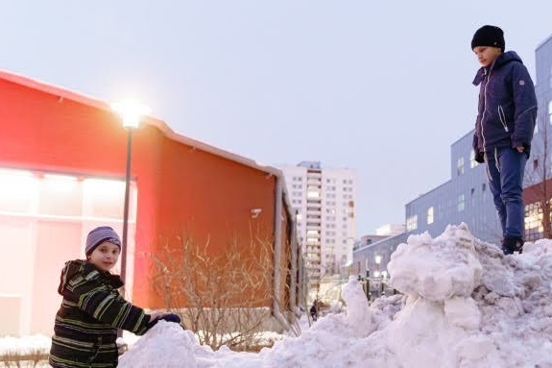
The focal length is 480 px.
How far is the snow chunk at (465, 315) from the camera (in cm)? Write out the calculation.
Edge pixels: (444, 313), (481, 313)
True size ~ 20.9 cm
Size in the image = 481 - 444 = 37 px
Distance = focal length * true size / size in the image = 480 * 20.9 / 37 = 271.1 cm
